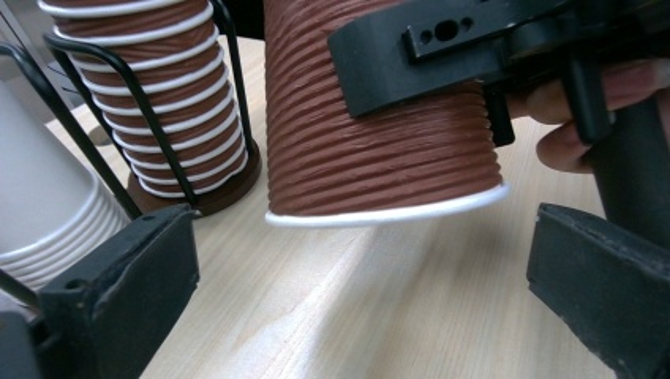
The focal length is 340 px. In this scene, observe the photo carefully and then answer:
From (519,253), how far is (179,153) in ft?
0.761

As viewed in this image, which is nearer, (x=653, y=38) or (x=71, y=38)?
(x=653, y=38)

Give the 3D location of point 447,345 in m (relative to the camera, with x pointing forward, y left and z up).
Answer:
(0.184, -0.061, -0.084)

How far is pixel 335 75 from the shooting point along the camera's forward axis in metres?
0.090

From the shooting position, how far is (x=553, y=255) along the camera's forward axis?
0.287 feet

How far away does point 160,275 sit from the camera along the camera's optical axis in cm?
8.0

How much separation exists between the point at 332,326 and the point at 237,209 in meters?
0.117

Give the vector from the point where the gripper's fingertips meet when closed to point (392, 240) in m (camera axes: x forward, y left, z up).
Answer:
(0.121, -0.030, -0.027)

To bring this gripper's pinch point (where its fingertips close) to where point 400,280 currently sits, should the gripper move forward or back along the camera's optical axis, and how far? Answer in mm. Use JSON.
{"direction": "forward", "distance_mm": 99}

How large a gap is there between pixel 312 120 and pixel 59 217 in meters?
0.163

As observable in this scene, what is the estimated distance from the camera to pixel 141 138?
0.218m

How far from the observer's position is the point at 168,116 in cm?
20.8

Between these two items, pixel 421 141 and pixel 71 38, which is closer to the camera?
pixel 421 141

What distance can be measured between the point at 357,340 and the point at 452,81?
155 millimetres

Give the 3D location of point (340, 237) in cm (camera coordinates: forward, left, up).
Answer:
(23.8, -0.4, -3.3)

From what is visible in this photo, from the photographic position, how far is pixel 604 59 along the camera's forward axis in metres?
0.104

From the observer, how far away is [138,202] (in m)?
0.255

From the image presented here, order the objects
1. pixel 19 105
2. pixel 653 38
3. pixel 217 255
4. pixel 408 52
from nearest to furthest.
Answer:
pixel 408 52, pixel 653 38, pixel 19 105, pixel 217 255

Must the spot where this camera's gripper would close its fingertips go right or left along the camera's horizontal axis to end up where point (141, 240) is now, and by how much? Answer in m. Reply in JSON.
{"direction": "left", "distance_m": 0.053}

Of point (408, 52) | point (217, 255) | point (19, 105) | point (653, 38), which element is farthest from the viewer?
point (217, 255)

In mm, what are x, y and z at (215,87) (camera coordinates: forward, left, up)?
(221, 77, 66)

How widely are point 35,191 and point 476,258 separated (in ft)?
0.812

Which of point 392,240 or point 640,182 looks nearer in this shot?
point 640,182

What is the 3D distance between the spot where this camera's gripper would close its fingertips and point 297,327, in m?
0.112

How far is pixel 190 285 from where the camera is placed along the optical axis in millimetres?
94

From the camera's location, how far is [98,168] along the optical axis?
0.183 m

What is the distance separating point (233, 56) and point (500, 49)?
0.668ft
